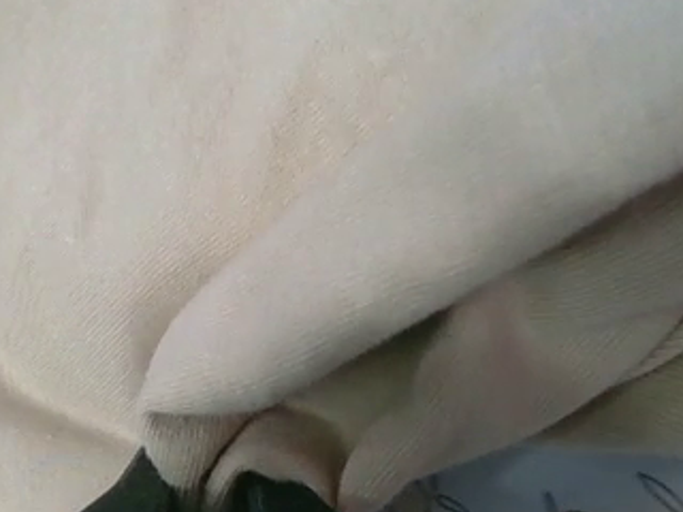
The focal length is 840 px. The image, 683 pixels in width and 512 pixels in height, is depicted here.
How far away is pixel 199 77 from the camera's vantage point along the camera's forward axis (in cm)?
13.4

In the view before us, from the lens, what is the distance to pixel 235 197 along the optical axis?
12.6 centimetres

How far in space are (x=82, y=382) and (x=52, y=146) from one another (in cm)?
4.5

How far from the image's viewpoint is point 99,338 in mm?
130

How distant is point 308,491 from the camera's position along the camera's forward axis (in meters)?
0.10

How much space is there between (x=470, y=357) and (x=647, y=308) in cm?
2.1

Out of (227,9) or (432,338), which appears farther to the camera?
(227,9)

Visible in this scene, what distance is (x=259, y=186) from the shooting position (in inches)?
4.90

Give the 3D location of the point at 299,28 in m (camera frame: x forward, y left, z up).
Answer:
(0.125, 0.006, 0.033)

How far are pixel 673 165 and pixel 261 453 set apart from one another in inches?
2.29

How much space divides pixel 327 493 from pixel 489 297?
0.03 m

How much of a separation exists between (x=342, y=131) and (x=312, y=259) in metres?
0.03

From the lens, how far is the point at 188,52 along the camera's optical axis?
136mm

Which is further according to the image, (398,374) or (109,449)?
(109,449)

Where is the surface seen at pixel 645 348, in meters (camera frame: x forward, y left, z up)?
(0.104, -0.035, -0.011)

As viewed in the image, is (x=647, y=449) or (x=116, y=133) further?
(x=116, y=133)

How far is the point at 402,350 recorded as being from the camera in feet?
0.36

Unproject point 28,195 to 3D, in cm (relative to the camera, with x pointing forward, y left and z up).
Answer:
(14.9, 5.7, 1.1)

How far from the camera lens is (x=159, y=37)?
0.14m

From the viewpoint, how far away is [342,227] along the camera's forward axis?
0.10 meters

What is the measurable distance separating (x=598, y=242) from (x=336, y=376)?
3.5cm
